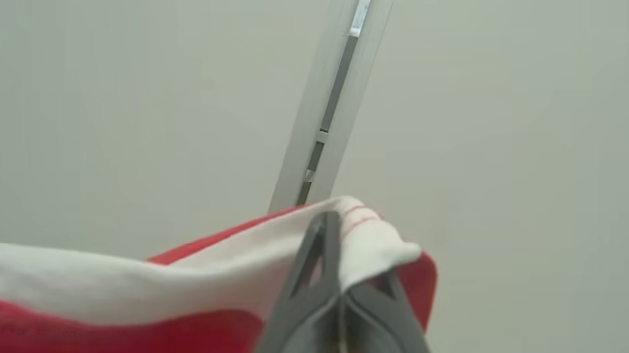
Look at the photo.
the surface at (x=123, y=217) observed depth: 76.9 cm
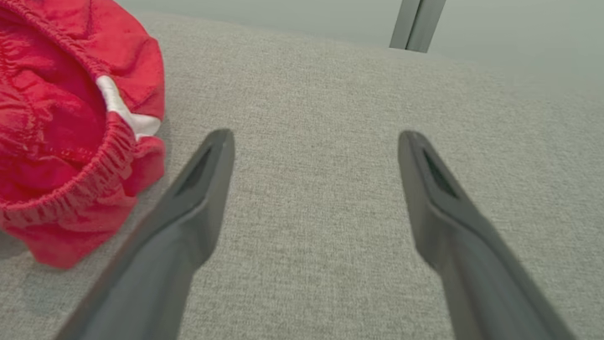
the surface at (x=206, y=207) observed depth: 8.4 cm
